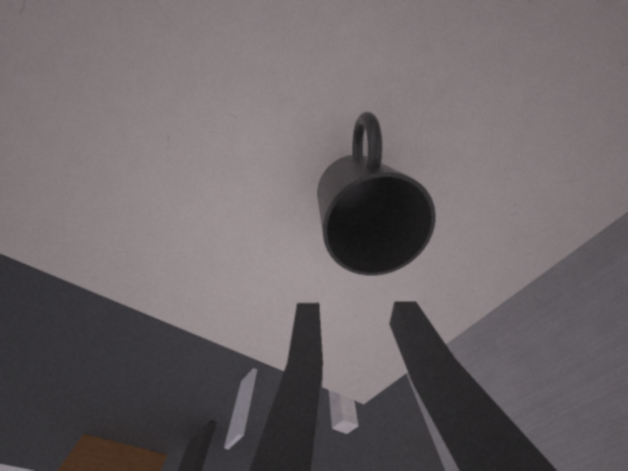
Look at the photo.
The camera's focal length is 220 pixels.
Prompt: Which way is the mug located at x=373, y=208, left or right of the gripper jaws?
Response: I'd say right.

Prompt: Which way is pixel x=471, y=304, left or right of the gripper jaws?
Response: I'd say right.

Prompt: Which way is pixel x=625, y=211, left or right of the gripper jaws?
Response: I'd say right.

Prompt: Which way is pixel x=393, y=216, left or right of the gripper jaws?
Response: I'd say right.

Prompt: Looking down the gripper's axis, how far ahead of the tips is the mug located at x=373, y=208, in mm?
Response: About 169 mm, forward only.

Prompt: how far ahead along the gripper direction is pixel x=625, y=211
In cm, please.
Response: Looks like 17.4 cm.

